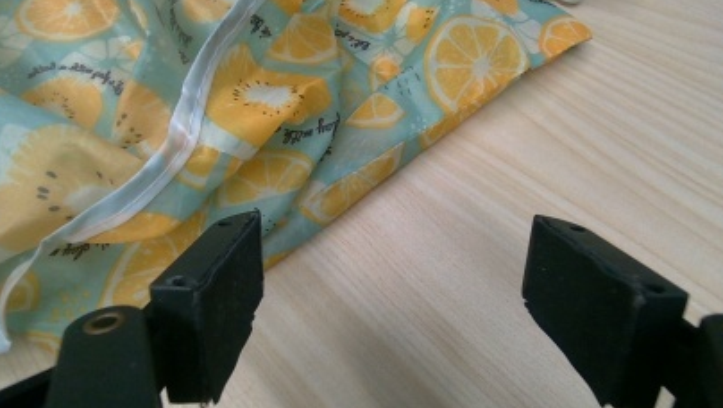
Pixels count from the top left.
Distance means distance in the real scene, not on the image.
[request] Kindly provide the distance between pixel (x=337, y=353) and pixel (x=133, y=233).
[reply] About 0.083 m.
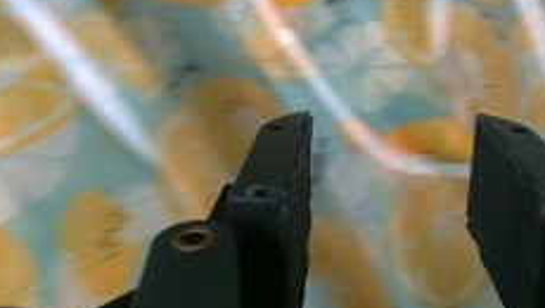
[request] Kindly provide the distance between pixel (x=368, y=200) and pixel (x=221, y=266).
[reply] About 0.126 m.
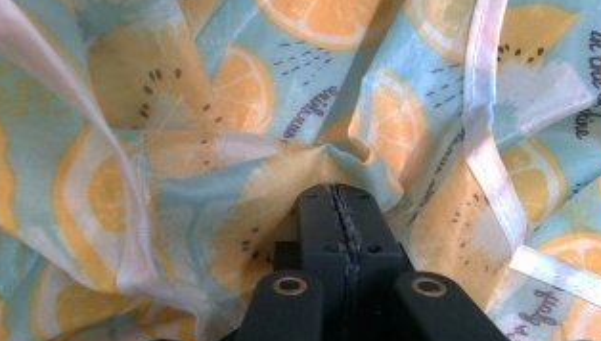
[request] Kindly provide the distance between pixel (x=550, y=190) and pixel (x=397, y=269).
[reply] About 0.069 m.
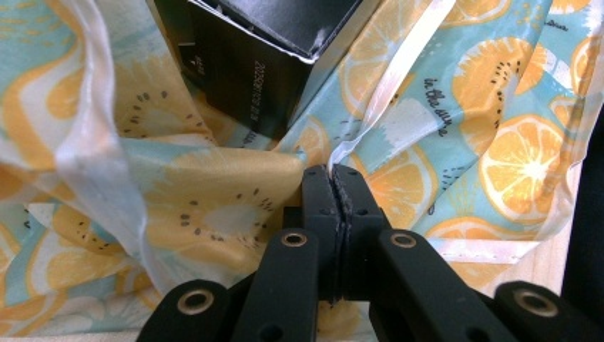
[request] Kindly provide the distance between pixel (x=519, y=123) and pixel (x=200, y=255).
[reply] About 0.144 m.
